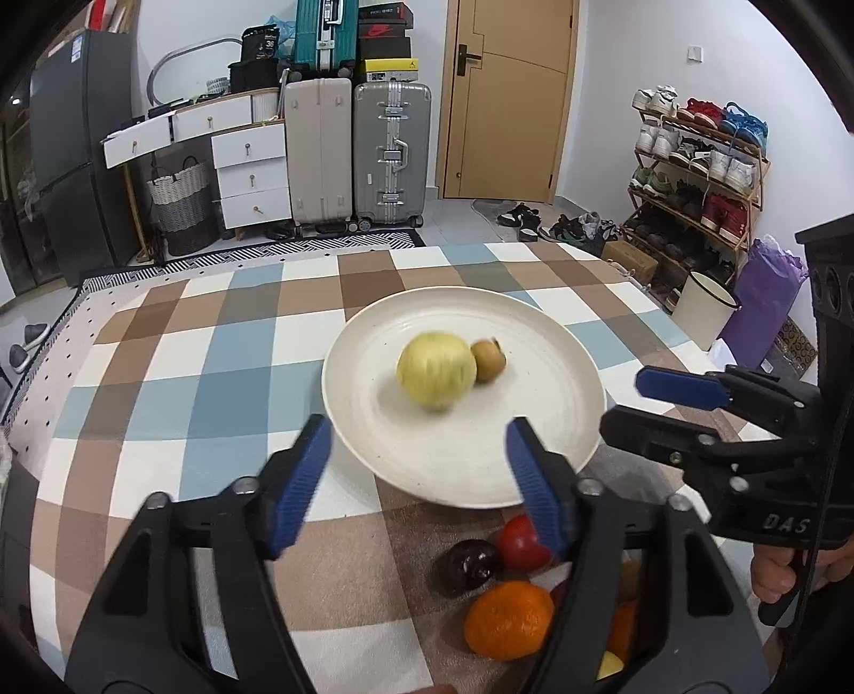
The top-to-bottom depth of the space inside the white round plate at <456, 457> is 2.3 cm.
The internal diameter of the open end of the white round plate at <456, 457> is 18.7 cm.
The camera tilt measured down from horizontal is 43°.
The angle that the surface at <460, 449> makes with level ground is 1°.
